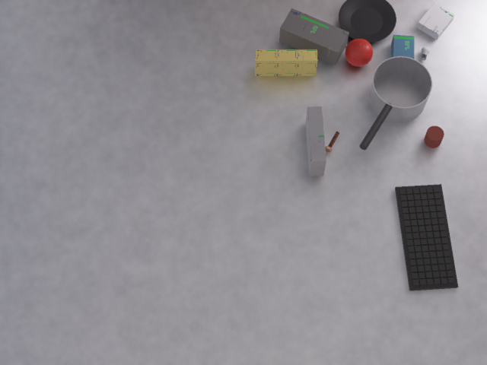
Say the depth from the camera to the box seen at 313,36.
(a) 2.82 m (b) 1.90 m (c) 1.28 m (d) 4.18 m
a
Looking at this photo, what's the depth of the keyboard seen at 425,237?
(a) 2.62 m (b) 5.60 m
a
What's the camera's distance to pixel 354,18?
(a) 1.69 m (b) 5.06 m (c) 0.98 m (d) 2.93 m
d
